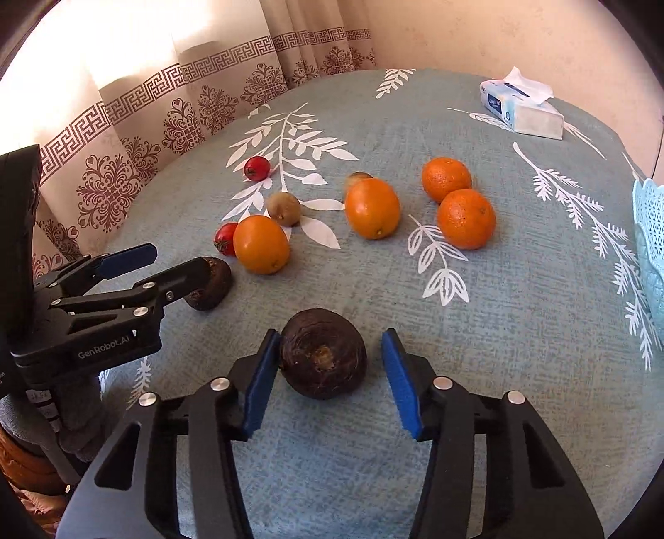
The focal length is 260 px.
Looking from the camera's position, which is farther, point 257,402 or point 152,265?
point 152,265

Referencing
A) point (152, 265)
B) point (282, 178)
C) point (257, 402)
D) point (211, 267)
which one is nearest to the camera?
point (257, 402)

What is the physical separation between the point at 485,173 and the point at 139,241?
366mm

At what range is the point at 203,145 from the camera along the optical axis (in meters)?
0.36

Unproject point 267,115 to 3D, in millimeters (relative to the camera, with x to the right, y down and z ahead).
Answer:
(-114, -288, 397)

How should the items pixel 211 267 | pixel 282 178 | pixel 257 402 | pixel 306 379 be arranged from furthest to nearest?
pixel 282 178
pixel 211 267
pixel 306 379
pixel 257 402

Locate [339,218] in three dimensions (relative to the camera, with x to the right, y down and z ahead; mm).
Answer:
(8, -42, 194)

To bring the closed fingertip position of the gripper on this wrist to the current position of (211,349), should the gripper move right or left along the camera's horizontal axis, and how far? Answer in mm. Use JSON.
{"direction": "left", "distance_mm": 75}

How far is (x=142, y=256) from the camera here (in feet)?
0.57

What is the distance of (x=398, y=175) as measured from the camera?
21.3cm

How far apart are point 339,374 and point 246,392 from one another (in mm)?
43

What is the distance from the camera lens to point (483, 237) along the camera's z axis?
134mm

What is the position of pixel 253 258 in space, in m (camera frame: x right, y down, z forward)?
(-0.048, -0.008, 0.157)

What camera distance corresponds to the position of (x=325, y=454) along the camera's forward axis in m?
0.10

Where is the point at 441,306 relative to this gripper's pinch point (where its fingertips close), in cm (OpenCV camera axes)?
(6.2, -1.8, 0.3)

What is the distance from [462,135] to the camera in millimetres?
236

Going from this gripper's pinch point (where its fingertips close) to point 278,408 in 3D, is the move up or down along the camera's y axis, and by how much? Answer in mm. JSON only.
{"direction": "down", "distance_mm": 32}

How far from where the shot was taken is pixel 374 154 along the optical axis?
24.4 centimetres

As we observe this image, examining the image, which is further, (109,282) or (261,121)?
(261,121)

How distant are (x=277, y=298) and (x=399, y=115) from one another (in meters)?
0.30

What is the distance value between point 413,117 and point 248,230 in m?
0.27

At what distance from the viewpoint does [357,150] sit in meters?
0.25

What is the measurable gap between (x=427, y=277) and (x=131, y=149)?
53.1cm

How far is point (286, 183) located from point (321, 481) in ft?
0.80

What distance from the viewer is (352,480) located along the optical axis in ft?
0.28

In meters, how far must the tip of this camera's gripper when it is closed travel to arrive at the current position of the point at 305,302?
0.03

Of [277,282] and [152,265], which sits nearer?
[277,282]
